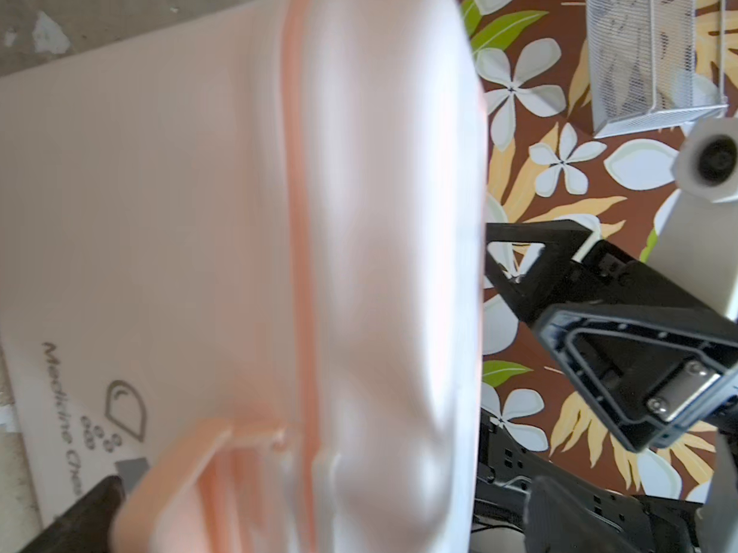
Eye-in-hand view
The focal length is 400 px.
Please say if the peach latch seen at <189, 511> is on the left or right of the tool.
left
